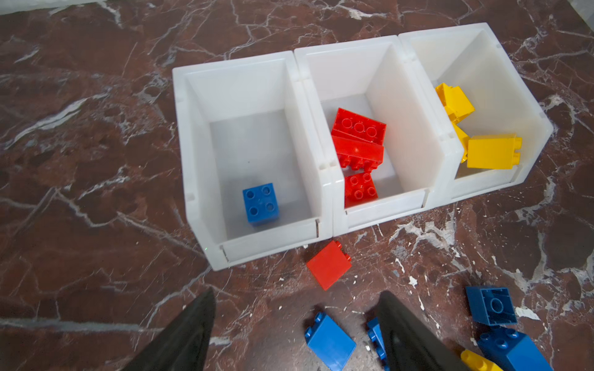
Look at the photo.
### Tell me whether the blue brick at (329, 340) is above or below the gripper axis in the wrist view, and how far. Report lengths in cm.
It's 12.9 centimetres down.

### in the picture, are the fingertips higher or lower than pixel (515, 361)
The fingertips are higher in the picture.

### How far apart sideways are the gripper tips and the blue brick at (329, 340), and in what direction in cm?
3.3 centimetres right.

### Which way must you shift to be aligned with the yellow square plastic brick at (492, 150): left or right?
That's right.

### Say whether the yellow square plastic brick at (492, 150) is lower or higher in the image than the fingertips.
In the image, the yellow square plastic brick at (492, 150) appears higher than the fingertips.

